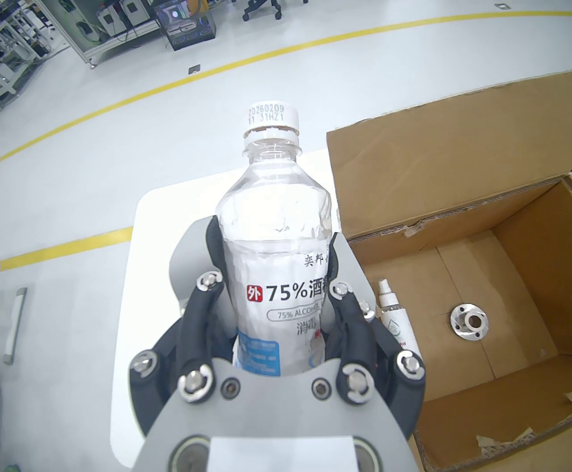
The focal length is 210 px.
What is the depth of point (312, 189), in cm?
10.2
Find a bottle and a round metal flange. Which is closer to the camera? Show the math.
Bottle: pixel (275, 217), depth ≈ 9.6 cm
Round metal flange: pixel (469, 322), depth ≈ 32.3 cm
Compare the depths: 9.6 < 32.3
Answer: bottle
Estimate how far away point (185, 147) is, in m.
1.483
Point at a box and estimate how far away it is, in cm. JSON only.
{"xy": [456, 192], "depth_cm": 24.1}
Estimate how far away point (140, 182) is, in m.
1.432
